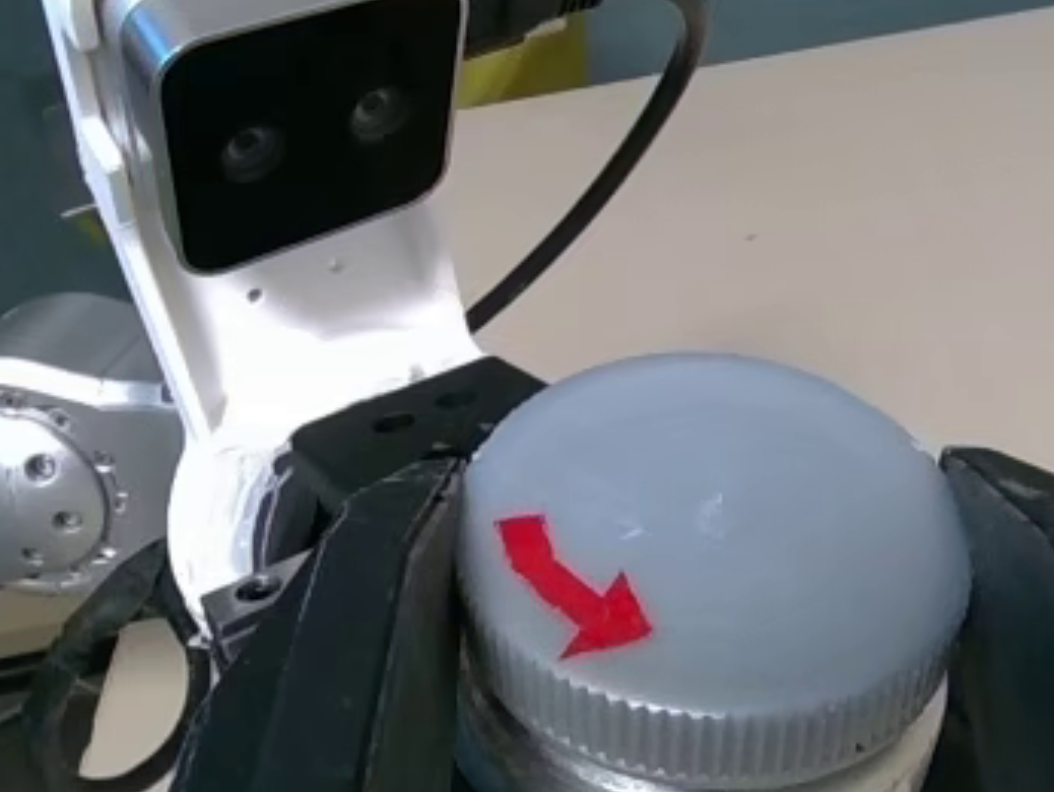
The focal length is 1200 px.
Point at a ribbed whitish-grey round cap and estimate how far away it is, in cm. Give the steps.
Pixel: (720, 577)
Endpoints: (461, 571), (967, 571)
Size in the image = 967 - 461 = 506 px
Actual size ≈ 4.8 cm
Distance = focal length × actual size / size in the image = 1200 × 4.8 / 506 = 11.4 cm
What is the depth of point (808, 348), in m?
0.421
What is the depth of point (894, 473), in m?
0.121
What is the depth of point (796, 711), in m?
0.101
